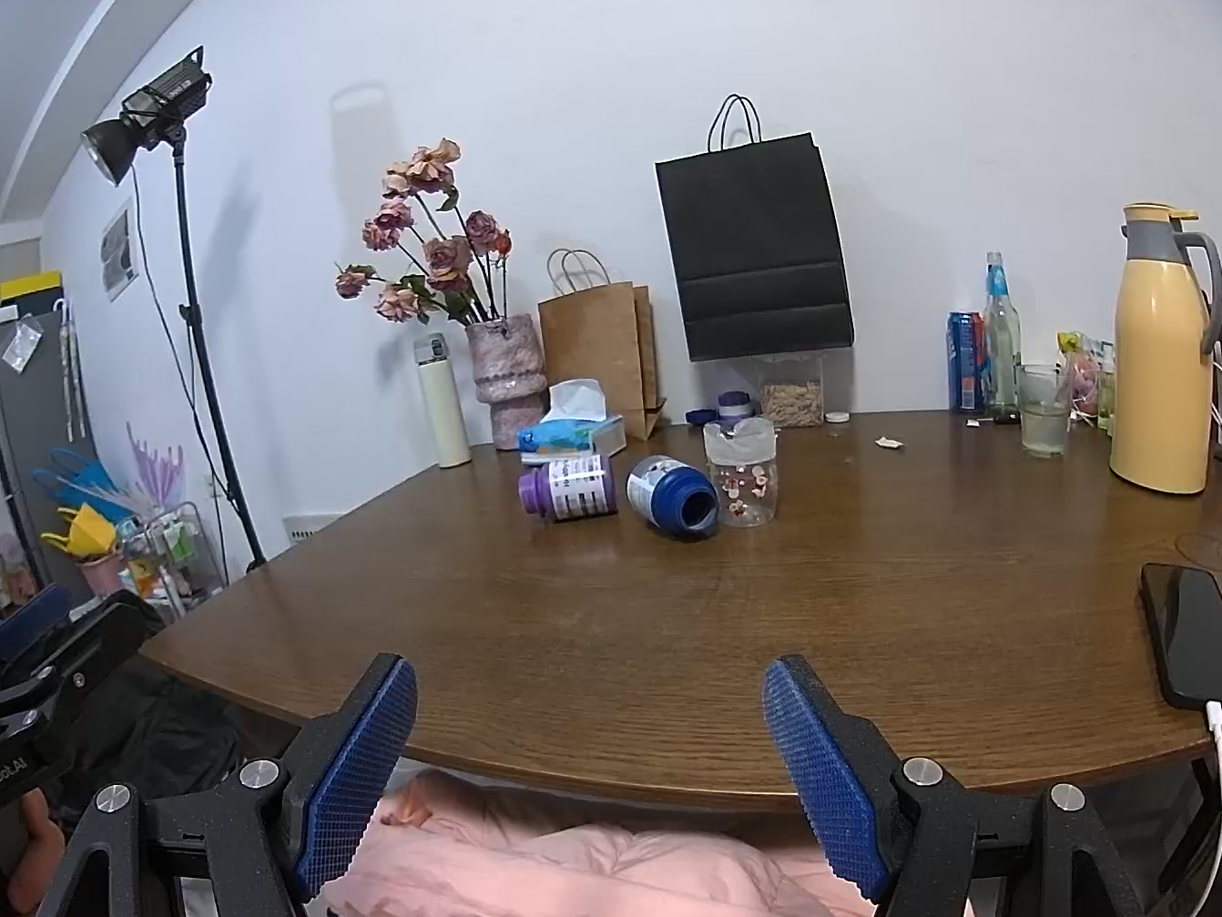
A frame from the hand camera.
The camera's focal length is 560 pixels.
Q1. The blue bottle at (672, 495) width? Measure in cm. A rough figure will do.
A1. 7

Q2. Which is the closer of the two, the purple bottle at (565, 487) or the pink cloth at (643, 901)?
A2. pink cloth

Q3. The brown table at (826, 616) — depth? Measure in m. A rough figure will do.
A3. 0.35

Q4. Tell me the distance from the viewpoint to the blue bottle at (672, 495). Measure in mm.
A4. 486

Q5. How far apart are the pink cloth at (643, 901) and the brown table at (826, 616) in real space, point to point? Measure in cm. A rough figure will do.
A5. 22

